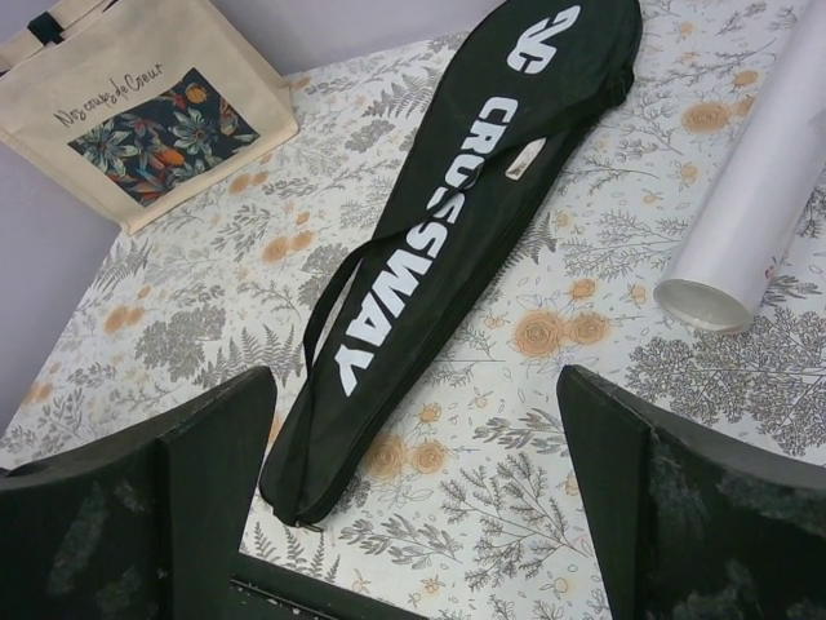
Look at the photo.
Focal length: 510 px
Is the white tube seen at (715,280) within a radius of 5 in around the gripper fingertips? Format: JSON
Answer:
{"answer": false}
